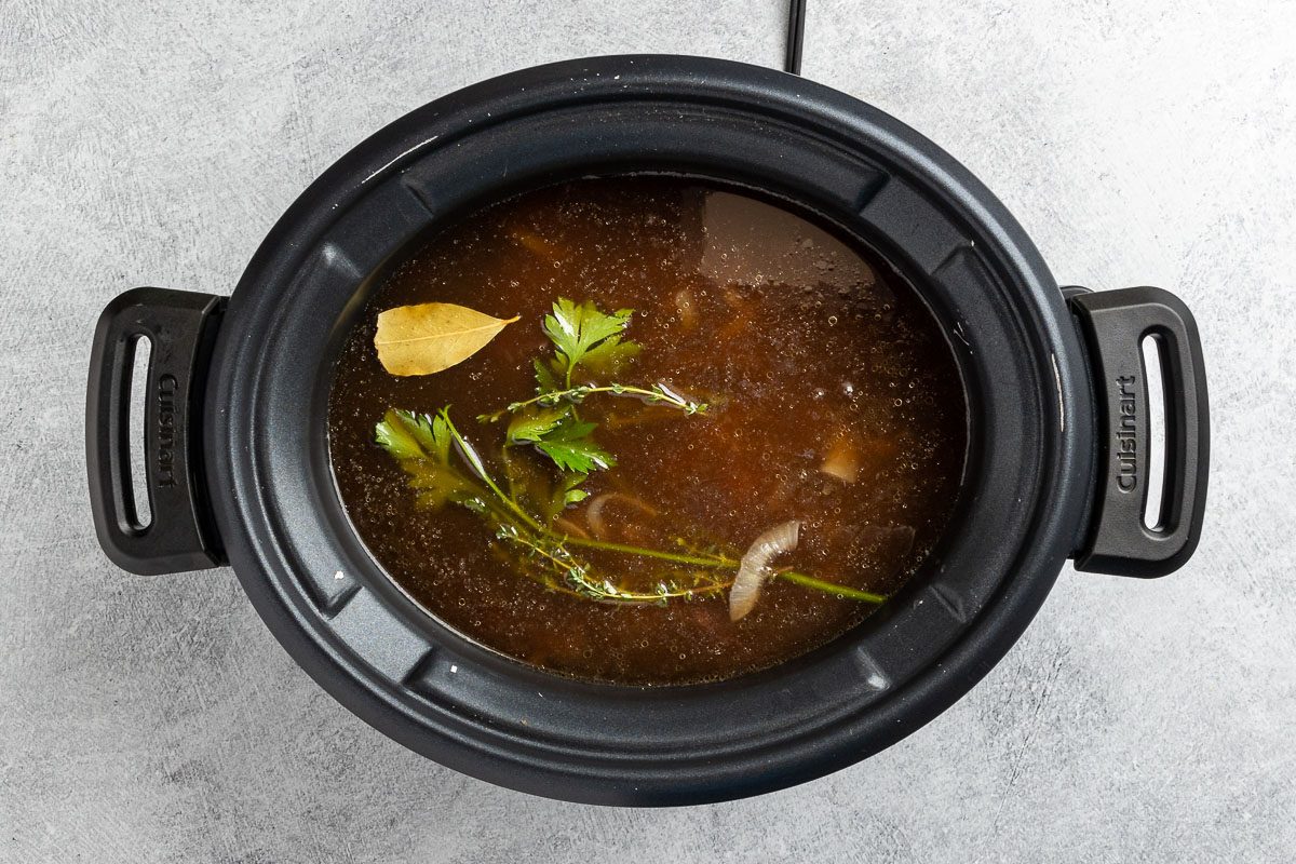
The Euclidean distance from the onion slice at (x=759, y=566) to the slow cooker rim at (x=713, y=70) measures 0.20 m.
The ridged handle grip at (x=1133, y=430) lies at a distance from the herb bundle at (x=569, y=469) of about 0.23 m.
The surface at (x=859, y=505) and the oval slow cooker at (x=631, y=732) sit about 0.13 m from each other.
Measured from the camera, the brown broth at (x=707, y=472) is 0.60 m away.
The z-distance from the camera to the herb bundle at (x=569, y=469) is 0.60 m.
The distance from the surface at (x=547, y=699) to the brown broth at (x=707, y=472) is 0.12 m.
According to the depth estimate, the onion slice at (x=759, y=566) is 0.61 m from the camera.
